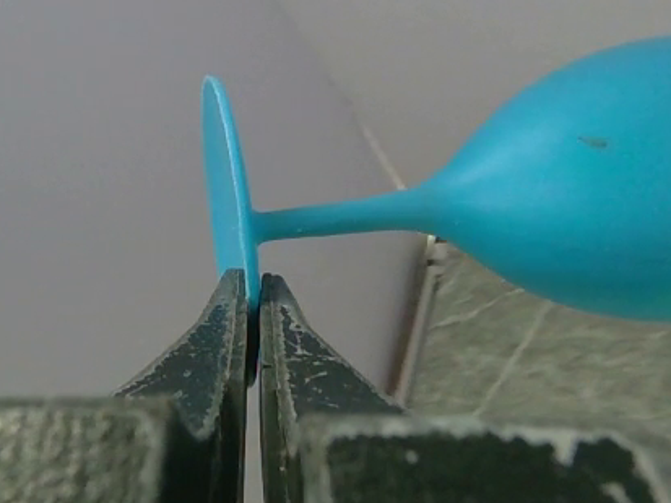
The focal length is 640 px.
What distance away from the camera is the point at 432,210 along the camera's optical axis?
6.19 inches

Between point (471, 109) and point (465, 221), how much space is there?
44.2cm

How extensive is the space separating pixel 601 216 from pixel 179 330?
31.9cm

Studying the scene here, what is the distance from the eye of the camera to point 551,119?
0.155 metres

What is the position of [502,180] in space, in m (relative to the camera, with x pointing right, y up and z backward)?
(0.039, 0.017, -0.154)

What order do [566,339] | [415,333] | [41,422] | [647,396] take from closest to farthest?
[41,422]
[647,396]
[566,339]
[415,333]

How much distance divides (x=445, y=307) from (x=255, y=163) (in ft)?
0.969

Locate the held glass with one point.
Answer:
(631, 202)

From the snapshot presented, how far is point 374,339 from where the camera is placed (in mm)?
660

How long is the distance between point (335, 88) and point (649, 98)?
452mm

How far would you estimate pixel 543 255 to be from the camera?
0.505ft

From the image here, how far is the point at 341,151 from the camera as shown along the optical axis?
23.28 inches

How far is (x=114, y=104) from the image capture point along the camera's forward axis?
36.0cm

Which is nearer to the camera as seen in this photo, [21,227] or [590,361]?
[21,227]

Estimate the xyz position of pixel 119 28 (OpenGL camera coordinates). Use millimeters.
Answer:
(-129, 133, -359)

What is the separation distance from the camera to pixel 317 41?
538 mm

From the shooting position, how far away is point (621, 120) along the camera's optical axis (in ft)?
0.486

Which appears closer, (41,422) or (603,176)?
(41,422)
